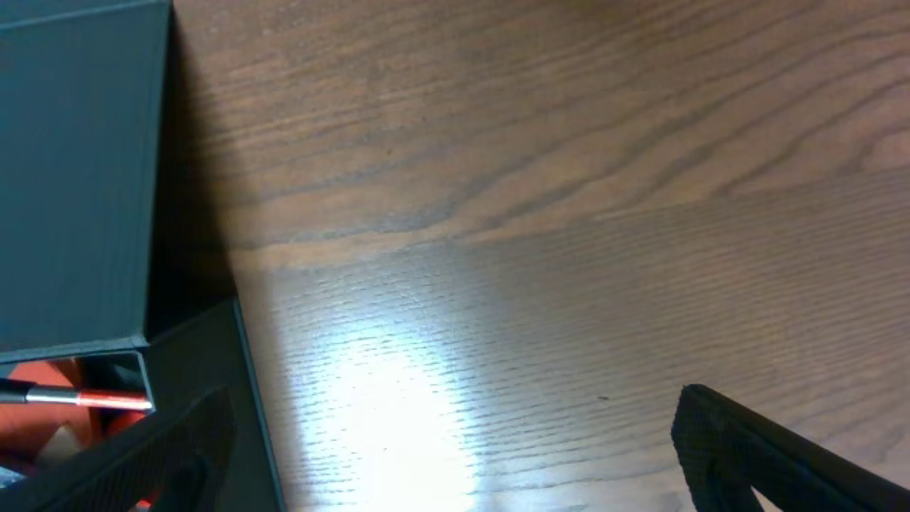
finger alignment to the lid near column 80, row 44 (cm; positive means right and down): (-19.9, -7.1)
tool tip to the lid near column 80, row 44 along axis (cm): 19.5
